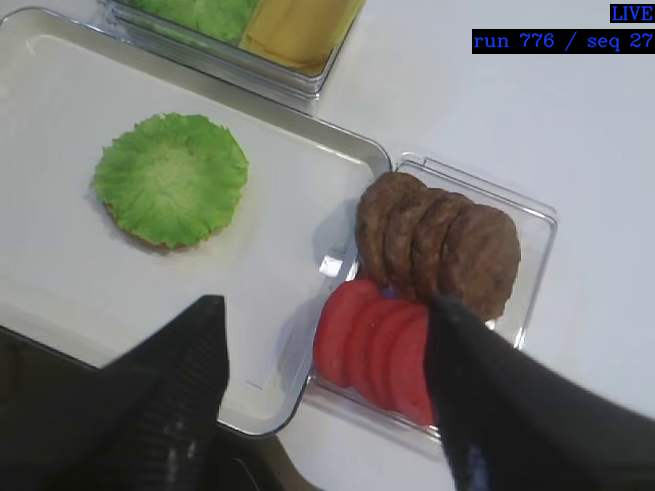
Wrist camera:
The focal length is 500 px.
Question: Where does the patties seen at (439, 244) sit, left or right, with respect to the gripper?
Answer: Right.

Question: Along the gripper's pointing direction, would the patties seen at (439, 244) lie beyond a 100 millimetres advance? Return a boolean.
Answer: True

